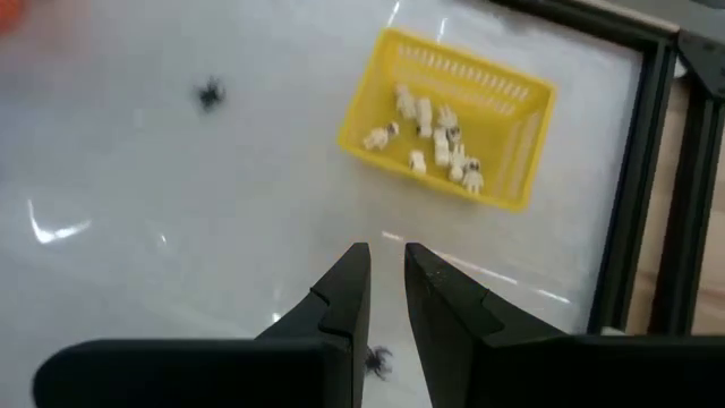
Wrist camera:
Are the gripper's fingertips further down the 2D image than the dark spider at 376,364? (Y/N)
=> N.
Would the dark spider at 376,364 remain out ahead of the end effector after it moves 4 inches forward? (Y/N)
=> Y.
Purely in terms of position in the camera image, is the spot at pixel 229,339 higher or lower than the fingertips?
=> Lower.
